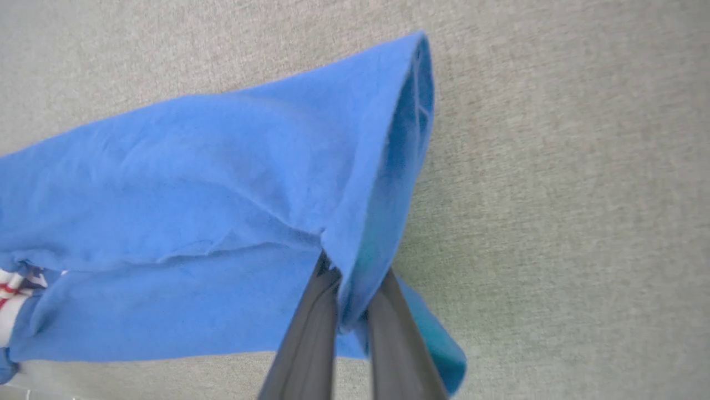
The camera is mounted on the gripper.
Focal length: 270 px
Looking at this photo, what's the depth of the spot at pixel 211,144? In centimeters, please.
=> 13.4 cm
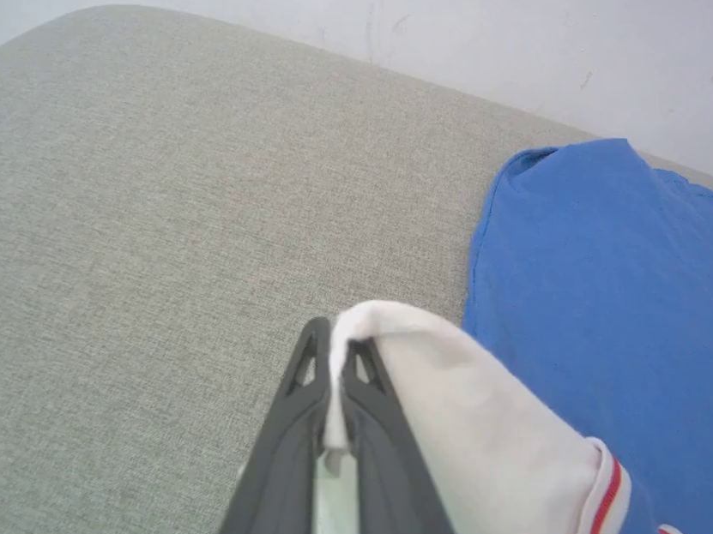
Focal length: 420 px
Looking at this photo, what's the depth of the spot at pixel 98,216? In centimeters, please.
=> 21.9 cm
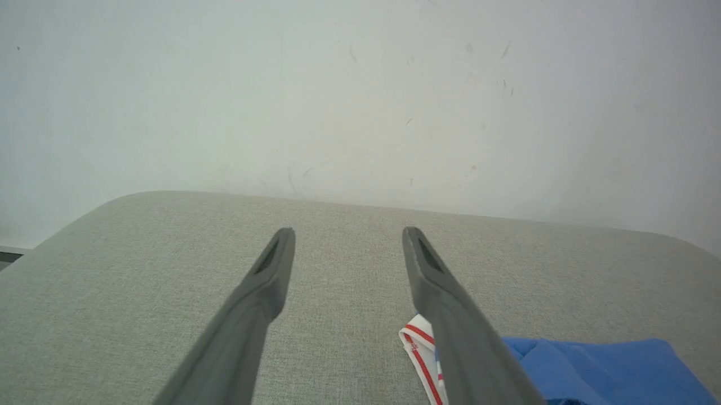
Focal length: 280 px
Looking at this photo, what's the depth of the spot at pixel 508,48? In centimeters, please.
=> 48.2 cm
